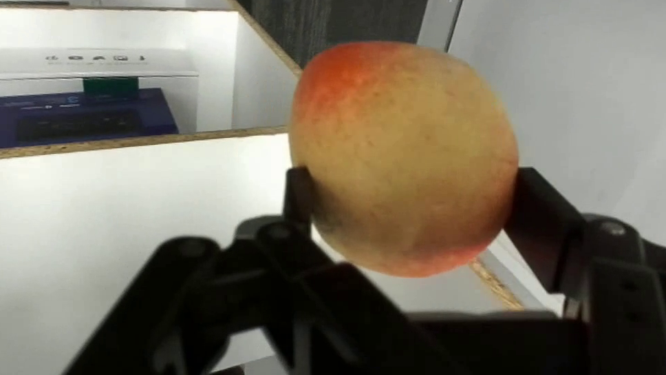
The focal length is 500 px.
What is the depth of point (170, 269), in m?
0.10
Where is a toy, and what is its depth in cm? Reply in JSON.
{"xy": [404, 158], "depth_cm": 14.5}
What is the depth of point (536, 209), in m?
0.15
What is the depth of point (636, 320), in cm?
8.6
